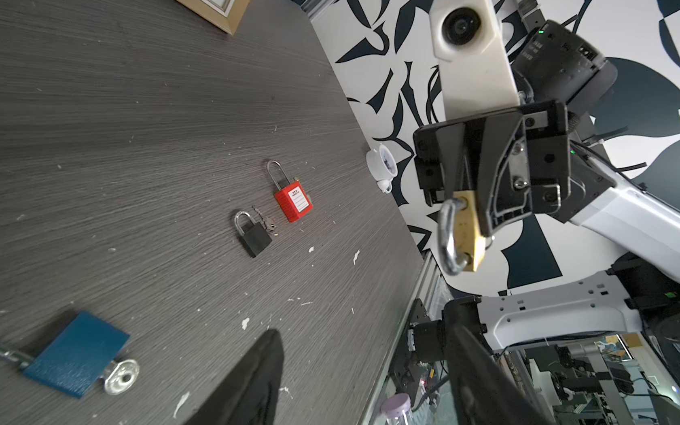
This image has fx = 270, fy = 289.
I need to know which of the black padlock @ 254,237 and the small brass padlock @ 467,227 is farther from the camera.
Farther: the black padlock
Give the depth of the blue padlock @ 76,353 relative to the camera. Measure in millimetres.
I'd say 196 mm.
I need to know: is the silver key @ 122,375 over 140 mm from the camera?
Yes.
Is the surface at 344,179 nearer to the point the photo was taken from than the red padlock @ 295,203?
No.
